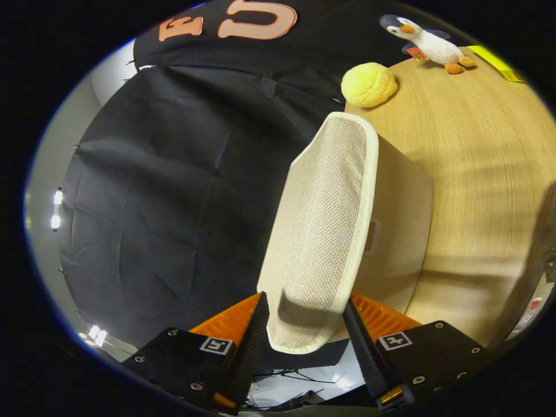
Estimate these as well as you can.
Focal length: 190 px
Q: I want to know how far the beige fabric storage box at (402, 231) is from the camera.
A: 7.4 inches
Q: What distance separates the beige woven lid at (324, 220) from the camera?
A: 5.0 inches
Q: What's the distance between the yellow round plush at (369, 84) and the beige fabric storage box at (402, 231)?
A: 17.4 inches
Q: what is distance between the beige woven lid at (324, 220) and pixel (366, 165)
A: 2.2 inches
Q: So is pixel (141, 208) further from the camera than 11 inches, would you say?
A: Yes
